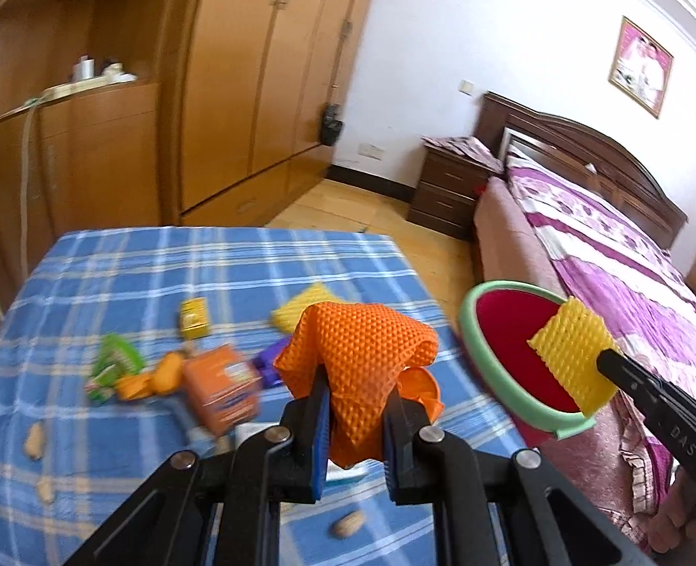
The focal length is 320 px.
Say the depth of point (265, 310). (Unit: cm) Format: JSON
Answer:
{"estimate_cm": 33.4}
Report the depth value at point (555, 186). (Unit: cm) Format: JSON
Answer:
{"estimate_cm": 156.3}
depth of point (271, 50)
(Unit: cm) Format: JSON
Answer:
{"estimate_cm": 89.5}
I need the actual distance from the orange carton located at (222, 390) to the small yellow box located at (194, 316), not the on-screen one. (Unit: cm) Format: JSON
Answer:
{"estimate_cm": 11.8}
Please tell me the depth of the small yellow box located at (194, 316) as seen from the camera. (Unit: cm) Format: JSON
Answer:
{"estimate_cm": 28.0}
Tell me the distance between the camera and the blue plaid cloth located at (132, 272). (Unit: cm) Format: JSON
Answer:
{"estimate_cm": 32.7}
Estimate the distance between the camera and the green wrapper located at (115, 365). (Unit: cm) Format: JSON
Answer:
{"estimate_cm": 18.6}
Distance of the orange carton located at (222, 390) from the lens? (Unit: cm) Format: JSON
Answer:
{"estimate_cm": 19.0}
